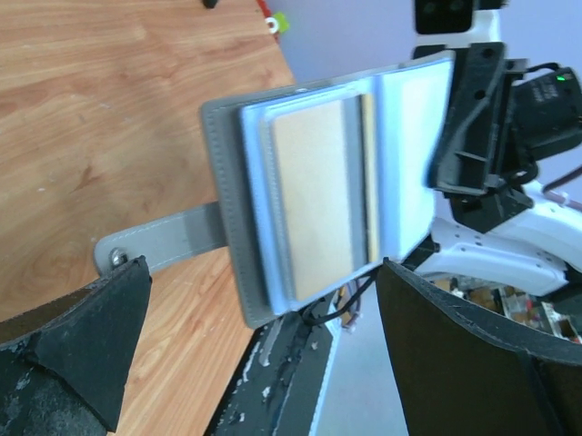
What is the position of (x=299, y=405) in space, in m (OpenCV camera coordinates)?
(0.008, 0.196, 0.408)

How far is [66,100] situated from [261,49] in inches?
15.69

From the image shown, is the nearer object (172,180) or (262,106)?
(262,106)

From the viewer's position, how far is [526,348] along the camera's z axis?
0.242 ft

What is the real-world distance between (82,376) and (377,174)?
0.145 m

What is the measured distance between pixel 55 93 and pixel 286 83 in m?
0.449

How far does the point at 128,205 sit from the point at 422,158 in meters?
0.212

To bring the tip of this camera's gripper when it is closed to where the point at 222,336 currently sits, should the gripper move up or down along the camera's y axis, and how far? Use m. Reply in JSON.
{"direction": "down", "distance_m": 0.086}

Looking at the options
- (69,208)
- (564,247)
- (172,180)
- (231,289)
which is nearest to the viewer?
(69,208)

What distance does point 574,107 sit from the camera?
1.040ft

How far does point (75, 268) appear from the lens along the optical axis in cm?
24.1

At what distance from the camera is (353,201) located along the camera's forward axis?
7.28 inches

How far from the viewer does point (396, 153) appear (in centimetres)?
18.9

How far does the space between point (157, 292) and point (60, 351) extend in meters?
0.222

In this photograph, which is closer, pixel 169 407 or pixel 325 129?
pixel 325 129

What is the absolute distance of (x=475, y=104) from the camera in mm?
251

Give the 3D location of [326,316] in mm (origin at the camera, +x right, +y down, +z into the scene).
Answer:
(42, 119, 478)

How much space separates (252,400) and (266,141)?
28.2cm

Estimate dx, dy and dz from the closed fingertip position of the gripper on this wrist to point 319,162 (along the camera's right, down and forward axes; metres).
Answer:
(0.022, -0.042, 0.018)

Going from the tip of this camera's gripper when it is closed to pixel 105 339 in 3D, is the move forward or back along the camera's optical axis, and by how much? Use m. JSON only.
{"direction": "back", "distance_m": 0.045}

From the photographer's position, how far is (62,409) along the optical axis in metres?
0.081

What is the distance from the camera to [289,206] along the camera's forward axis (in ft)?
0.545

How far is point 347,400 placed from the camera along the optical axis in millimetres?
511

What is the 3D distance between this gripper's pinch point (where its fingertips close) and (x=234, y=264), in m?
0.025

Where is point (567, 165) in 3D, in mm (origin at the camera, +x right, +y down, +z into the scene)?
(471, -89, 695)

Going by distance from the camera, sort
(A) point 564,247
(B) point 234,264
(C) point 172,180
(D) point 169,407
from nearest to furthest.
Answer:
(B) point 234,264 → (D) point 169,407 → (C) point 172,180 → (A) point 564,247

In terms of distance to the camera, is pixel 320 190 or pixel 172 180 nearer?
pixel 320 190
